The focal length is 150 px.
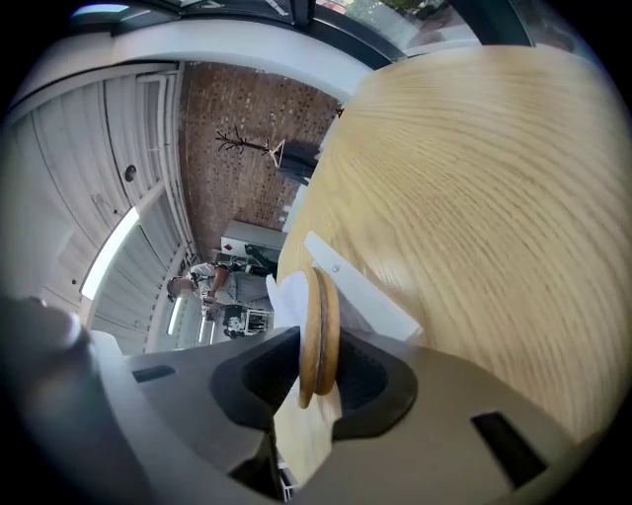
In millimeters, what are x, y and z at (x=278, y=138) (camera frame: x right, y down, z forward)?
(-544, -1614, 1755)

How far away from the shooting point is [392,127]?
10.5 cm

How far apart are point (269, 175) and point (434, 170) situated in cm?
261.8

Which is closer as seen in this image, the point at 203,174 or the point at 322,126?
the point at 322,126

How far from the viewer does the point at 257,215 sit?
2853 mm

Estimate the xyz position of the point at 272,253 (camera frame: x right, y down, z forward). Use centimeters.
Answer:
(-93.4, 0.5, 297.8)

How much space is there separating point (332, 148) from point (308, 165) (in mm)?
1966

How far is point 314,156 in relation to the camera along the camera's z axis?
6.490 feet

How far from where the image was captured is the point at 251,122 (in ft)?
5.018

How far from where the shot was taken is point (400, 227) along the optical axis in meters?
0.090

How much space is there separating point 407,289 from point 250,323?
4971mm

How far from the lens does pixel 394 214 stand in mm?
96

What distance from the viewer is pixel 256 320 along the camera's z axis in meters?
4.231

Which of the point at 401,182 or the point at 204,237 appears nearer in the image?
the point at 401,182

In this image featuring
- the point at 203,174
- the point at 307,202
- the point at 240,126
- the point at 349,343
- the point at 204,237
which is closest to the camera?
the point at 349,343

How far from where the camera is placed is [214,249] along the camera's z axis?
11.558 feet

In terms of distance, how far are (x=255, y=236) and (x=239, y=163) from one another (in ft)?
4.486

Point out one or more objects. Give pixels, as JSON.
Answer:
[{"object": "person", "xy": [197, 280]}]
